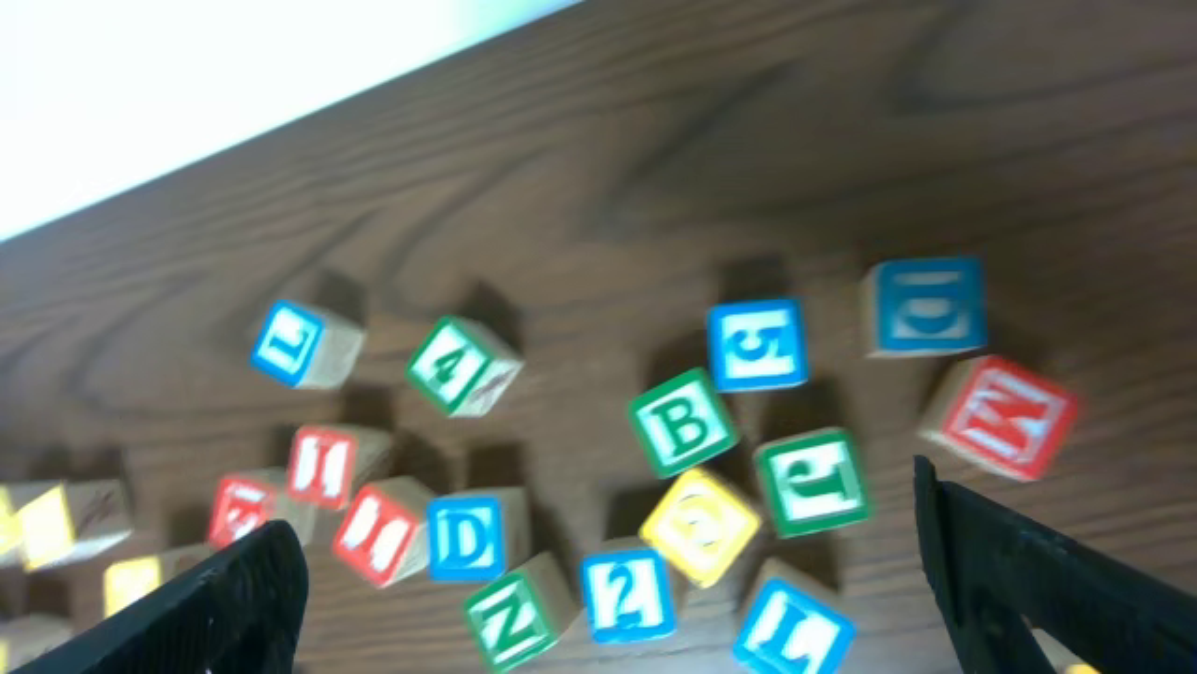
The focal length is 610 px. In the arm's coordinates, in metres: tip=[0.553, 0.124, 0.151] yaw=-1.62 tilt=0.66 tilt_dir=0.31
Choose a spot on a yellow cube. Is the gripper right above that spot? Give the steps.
Yellow cube: pixel (700, 527)
Spot straight below the gripper: (686, 498)
Offset right in the image ≈ 0.004 m
Offset up in the image ≈ -0.010 m
Image right, in the arm's axes = (cos(yaw), sin(yaw)) = (cos(-1.62), sin(-1.62)) = (-0.049, -0.999)
Image up, in the arm's axes = (-sin(yaw), cos(yaw)) = (0.999, -0.049)
Move = offset right × image right + offset up × image up = 0.004 × (-0.049, -0.999) + (-0.010) × (0.999, -0.049) = (-0.010, -0.004) m
New position = tip + move = (0.553, 0.124) + (-0.010, -0.004) = (0.543, 0.120) m
Length of the move = √((-0.010)² + (-0.004)²) = 0.011 m
Lined up (within 0.02 m)? 0.011 < 0.02, so yes
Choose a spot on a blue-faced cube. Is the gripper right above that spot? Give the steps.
Blue-faced cube: pixel (924, 293)
Spot straight below the gripper: (686, 498)
Offset right in the image ≈ 0.081 m
Offset up in the image ≈ 0.068 m
Image right, in the arm's axes = (cos(yaw), sin(yaw)) = (cos(-1.62), sin(-1.62)) = (-0.049, -0.999)
Image up, in the arm's axes = (-sin(yaw), cos(yaw)) = (0.999, -0.049)
Move = offset right × image right + offset up × image up = 0.081 × (-0.049, -0.999) + 0.068 × (0.999, -0.049) = (0.064, -0.084) m
New position = tip + move = (0.553, 0.124) + (0.064, -0.084) = (0.617, 0.040) m
Length of the move = √(0.064² + (-0.084)²) = 0.106 m
Lined up (within 0.02 m)? 0.106 ≥ 0.02, so no
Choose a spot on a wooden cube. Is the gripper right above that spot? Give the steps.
Wooden cube: pixel (380, 543)
Spot straight below the gripper: (686, 498)
Offset right in the image ≈ -0.122 m
Offset up in the image ≈ -0.021 m
Image right, in the arm's axes = (cos(yaw), sin(yaw)) = (cos(-1.62), sin(-1.62)) = (-0.049, -0.999)
Image up, in the arm's axes = (-sin(yaw), cos(yaw)) = (0.999, -0.049)
Move = offset right × image right + offset up × image up = -0.122 × (-0.049, -0.999) + (-0.021) × (0.999, -0.049) = (-0.015, 0.123) m
New position = tip + move = (0.553, 0.124) + (-0.015, 0.123) = (0.538, 0.247) m
Length of the move = √((-0.015)² + 0.123²) = 0.124 m
Lined up (within 0.02 m)? 0.124 ≥ 0.02, so no
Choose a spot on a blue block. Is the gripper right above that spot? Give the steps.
Blue block: pixel (754, 328)
Spot straight below the gripper: (686, 498)
Offset right in the image ≈ 0.025 m
Offset up in the image ≈ 0.058 m
Image right, in the arm's axes = (cos(yaw), sin(yaw)) = (cos(-1.62), sin(-1.62)) = (-0.049, -0.999)
Image up, in the arm's axes = (-sin(yaw), cos(yaw)) = (0.999, -0.049)
Move = offset right × image right + offset up × image up = 0.025 × (-0.049, -0.999) + 0.058 × (0.999, -0.049) = (0.057, -0.028) m
New position = tip + move = (0.553, 0.124) + (0.057, -0.028) = (0.610, 0.096) m
Length of the move = √(0.057² + (-0.028)²) = 0.064 m
Lined up (within 0.02 m)? 0.064 ≥ 0.02, so no
